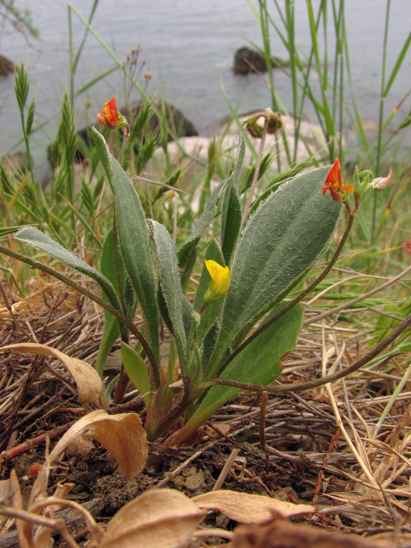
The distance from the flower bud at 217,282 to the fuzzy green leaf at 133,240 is 3.7 centimeters.
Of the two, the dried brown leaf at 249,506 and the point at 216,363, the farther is the point at 216,363.
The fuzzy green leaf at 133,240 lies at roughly 23.6 centimeters from the camera.
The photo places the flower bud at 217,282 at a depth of 21.2 centimeters.
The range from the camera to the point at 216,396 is 23.3 centimeters.
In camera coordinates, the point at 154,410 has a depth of 23.8 centimeters.
